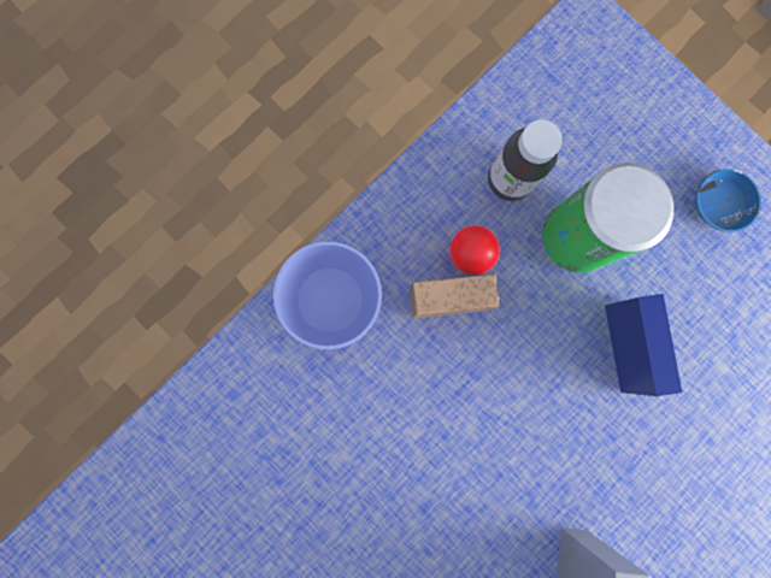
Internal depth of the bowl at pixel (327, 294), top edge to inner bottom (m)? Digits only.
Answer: 0.041
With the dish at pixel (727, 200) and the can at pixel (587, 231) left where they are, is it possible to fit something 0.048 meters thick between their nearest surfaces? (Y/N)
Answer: Y
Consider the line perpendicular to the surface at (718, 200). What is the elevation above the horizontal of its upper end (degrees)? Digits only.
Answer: 90
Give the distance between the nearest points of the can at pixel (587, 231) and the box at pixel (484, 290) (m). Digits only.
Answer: 0.060
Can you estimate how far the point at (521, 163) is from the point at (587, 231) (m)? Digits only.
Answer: 0.076
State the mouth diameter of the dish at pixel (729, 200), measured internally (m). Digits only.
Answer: 0.055
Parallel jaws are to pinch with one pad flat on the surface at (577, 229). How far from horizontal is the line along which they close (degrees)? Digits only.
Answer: 0
